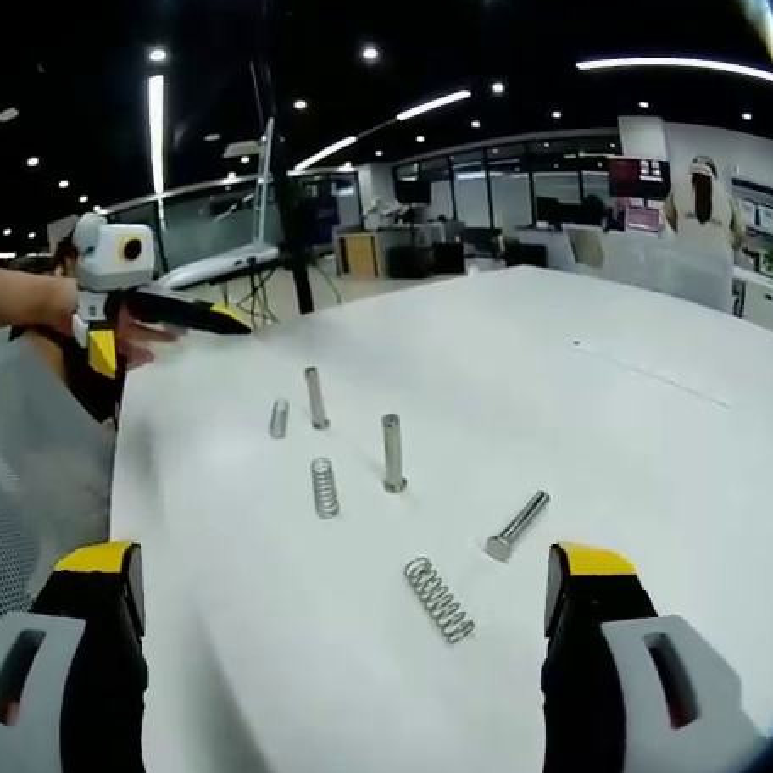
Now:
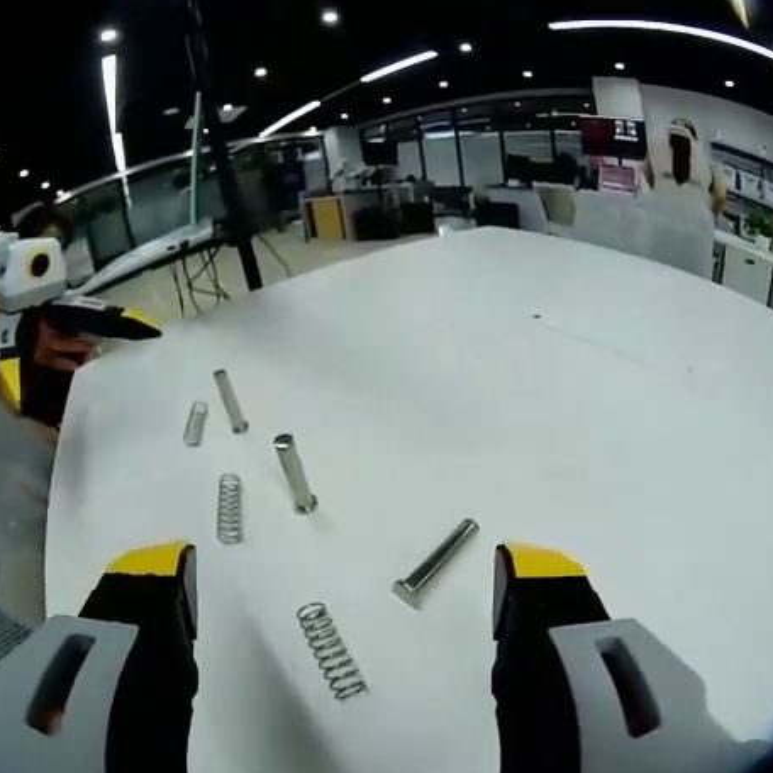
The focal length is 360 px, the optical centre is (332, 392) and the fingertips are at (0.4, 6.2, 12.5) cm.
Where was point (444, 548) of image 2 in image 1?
[526, 512]
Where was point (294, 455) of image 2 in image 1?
[397, 434]
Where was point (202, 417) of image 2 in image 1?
[284, 414]
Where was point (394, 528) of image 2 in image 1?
[476, 501]
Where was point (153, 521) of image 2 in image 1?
[243, 502]
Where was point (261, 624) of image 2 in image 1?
[363, 584]
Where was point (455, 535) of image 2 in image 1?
[533, 503]
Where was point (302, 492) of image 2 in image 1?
[396, 472]
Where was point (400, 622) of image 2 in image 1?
[491, 574]
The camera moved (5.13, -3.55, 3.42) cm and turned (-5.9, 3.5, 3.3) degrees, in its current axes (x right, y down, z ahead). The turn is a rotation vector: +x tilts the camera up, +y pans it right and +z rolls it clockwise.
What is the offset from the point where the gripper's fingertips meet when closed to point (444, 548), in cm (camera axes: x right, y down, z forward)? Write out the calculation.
In image 1: (526, 512)
Lens distortion: large, but it mostly cancels out here
With the camera's turn undone = (526, 512) rotated by (5.9, -3.5, -3.3) degrees = (499, 459)
Shift in y = 459 - 548 = -89 px
Pixels from centre = 459 - 392 = 67 px
Depth = (focal length * move down - pixels from centre * move ahead) / shift = (360 * (-3.55) - 67 * 3.42) / (-89) = (-1278 - 229.14) / (-89) = -1507.14 / (-89) = 16.9 cm
Right of the camera ~ 5.9 cm
Down from the camera ~ 8.2 cm
From the fingertips = (right, down, depth) - fingertips = (5.9, 8.2, 16.9) - (0.4, 6.2, 12.5) = (5.5, 2.0, 4.4) cm
Between the fingers? no
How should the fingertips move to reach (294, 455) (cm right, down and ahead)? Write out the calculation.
In image 1: (397, 434)
Lens distortion: small
With the camera's turn undone = (397, 434) rotated by (5.9, -3.5, -3.3) degrees = (375, 393)
Shift in x = 375 - 294 = 81 px
Pixels from centre = 375 - 332 = 43 px
Depth = (focal length * move right - pixels from centre * move ahead) / shift = (360 * 5.13 - 43 * 3.42) / 81 = (1846.8 - 147.06) / 81 = 1699.74 / 81 = 21.0 cm
Right of the camera = (x - centre x) * depth / focal length = (294 - 332) * 21.0 / 360 = -2.2 cm
Down from the camera = (y - centre y) * depth / focal length = (455 - 392) * 21.0 / 360 = 3.7 cm
From the fingertips = (right, down, depth) - fingertips = (-2.2, 3.7, 21.0) - (0.4, 6.2, 12.5) = (-2.6, -2.5, 8.5) cm
Between the fingers? no
